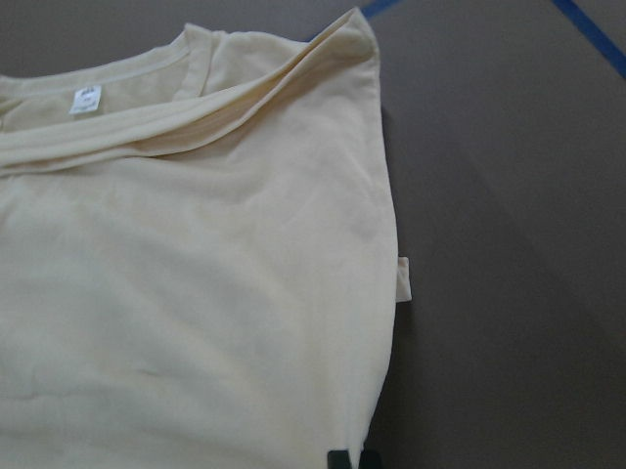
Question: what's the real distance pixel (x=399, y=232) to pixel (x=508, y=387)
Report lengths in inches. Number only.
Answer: 3.9

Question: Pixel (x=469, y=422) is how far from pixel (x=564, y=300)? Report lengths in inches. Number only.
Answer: 3.2

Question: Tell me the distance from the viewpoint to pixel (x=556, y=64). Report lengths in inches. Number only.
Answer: 10.8

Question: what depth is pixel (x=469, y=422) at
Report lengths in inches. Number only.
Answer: 9.0

